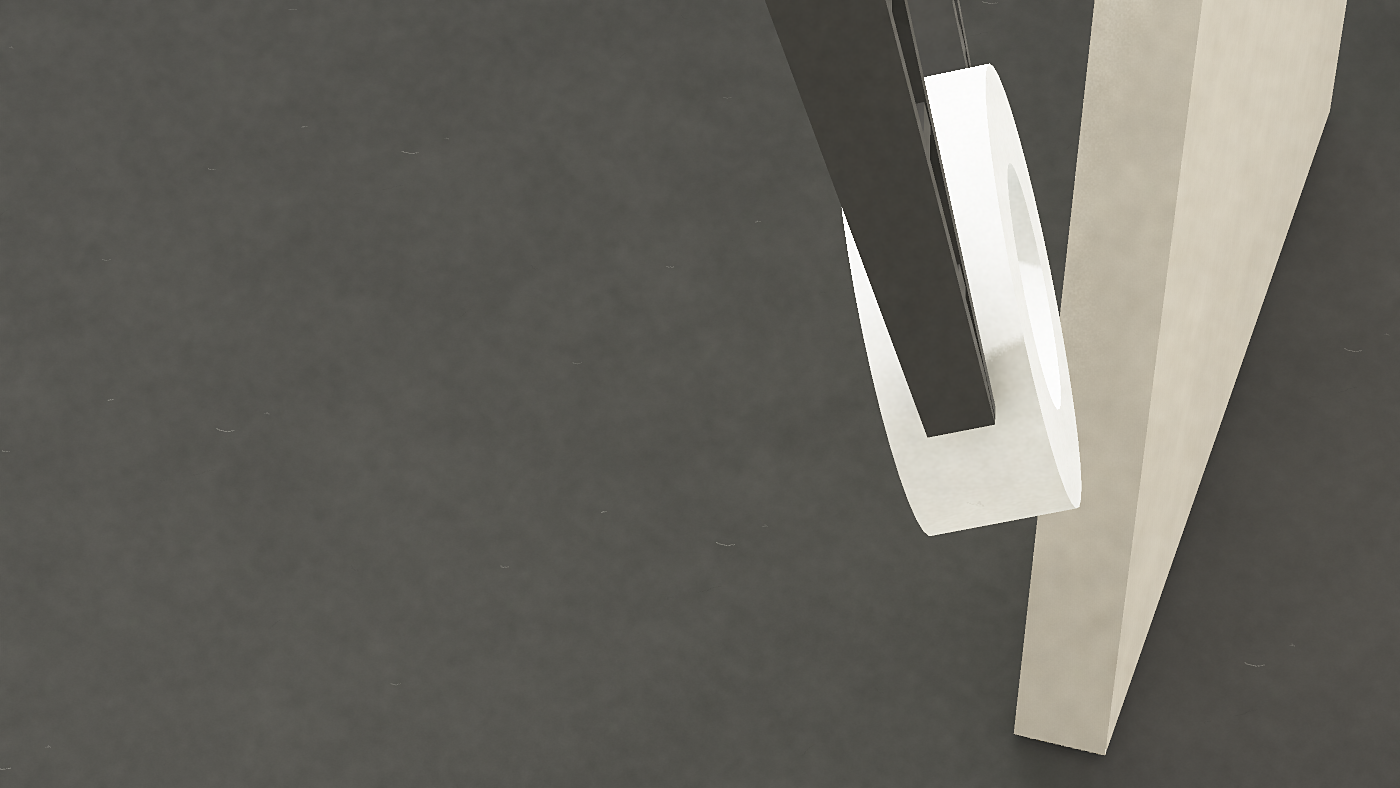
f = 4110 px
As the crow flies, the surface at (880, 458) to the surface at (885, 7) is 5.6 feet.
From the camera's viewpoint, the farther of the surface at (973, 723) and the surface at (885, 7) is the surface at (973, 723).
Relative to the camera, the surface at (880, 458) sits at a depth of 7.1 feet.
Measured in 3D, the distance from the surface at (1191, 707) to the surface at (161, 178) is 2.3 feet.
The camera sees the surface at (927, 453) at a depth of 1.7 feet.
The picture puts the surface at (161, 178) at a depth of 7.7 feet.
From the lens, the surface at (816, 174) is about 7.8 feet away.
